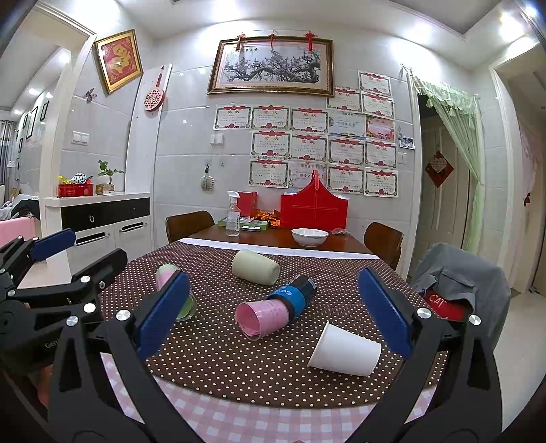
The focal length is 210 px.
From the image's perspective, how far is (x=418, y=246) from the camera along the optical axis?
84.79 inches

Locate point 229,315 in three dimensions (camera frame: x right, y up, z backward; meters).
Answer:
(-0.087, -0.205, -0.369)

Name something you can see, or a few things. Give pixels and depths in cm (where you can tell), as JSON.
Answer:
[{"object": "pink cup", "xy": [264, 318], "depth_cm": 29.8}, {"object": "white paper cup", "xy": [345, 351], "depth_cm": 21.6}, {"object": "pale green cup", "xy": [256, 268], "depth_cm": 49.8}, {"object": "grey jacket", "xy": [457, 289]}]

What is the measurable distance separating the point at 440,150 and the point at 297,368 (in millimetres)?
2600

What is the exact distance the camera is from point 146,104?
1.42m

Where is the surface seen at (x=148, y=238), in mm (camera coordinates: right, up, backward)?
(-1052, -235, -1538)

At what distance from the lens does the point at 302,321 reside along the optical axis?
364mm

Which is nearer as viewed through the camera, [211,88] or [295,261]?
[295,261]

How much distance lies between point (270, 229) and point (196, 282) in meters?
0.79

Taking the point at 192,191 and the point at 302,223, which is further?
the point at 192,191

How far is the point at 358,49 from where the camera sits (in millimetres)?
1293

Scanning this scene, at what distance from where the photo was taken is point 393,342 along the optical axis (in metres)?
0.07

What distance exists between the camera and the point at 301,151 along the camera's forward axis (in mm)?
1436

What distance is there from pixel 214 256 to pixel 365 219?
3.794 ft

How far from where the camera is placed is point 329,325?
0.25m

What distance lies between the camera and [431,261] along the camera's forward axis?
671 mm

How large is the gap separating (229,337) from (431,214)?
2.56 metres

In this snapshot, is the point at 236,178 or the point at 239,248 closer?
the point at 239,248
